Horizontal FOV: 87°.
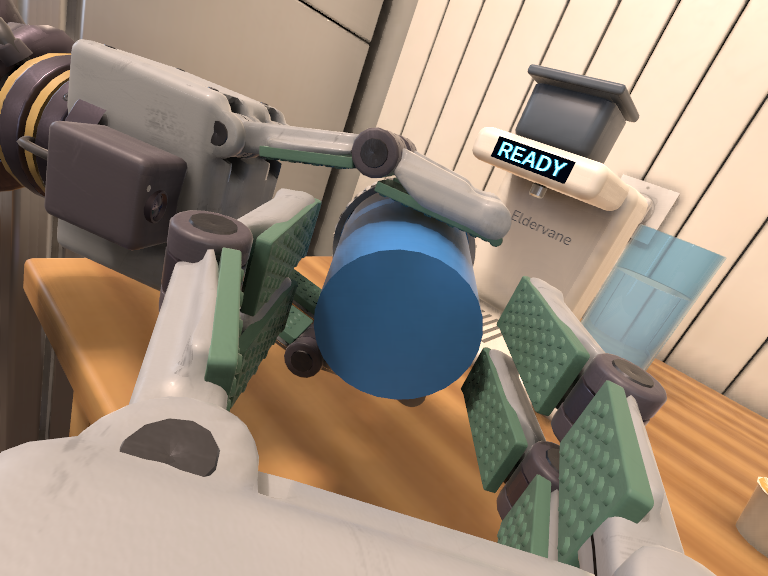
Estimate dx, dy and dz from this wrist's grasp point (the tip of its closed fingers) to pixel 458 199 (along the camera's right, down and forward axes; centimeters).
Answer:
(2.0, -3.9, 0.2)

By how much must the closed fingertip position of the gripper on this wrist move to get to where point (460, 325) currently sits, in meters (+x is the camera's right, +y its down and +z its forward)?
(0.019, 0.000, -0.007)

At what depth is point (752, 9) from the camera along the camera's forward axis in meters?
0.541

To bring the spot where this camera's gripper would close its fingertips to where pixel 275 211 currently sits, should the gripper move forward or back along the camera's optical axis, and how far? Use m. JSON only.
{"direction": "back", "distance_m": 0.027}

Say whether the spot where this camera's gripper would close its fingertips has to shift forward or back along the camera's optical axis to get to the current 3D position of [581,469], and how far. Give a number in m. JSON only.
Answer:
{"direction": "back", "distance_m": 0.056}

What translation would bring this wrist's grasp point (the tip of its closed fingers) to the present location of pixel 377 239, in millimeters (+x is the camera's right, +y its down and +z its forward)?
(-6, -26, -4)

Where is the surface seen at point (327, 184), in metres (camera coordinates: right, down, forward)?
(-0.151, -0.276, 1.076)

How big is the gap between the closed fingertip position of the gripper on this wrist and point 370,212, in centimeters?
5.1

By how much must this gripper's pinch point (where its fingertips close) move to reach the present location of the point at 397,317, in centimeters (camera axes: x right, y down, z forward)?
(0.0, -0.2, -0.6)

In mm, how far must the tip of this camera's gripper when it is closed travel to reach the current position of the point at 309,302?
70

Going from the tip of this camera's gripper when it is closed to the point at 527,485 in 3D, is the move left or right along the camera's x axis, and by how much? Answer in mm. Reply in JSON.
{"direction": "right", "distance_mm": 32}

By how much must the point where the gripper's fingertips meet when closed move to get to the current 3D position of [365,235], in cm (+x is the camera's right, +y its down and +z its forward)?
(-1.0, -2.8, 0.4)

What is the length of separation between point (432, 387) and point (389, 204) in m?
0.073

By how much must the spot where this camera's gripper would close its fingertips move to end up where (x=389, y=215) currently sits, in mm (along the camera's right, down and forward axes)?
(-2, -37, 17)

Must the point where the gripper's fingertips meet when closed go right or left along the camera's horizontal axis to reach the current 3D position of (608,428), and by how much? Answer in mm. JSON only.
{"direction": "right", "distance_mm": 35}

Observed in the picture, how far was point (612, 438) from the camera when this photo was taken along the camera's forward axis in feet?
0.226

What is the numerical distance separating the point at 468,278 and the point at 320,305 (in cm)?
4.5

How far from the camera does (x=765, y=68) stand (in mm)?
537

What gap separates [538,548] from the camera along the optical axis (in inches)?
3.10
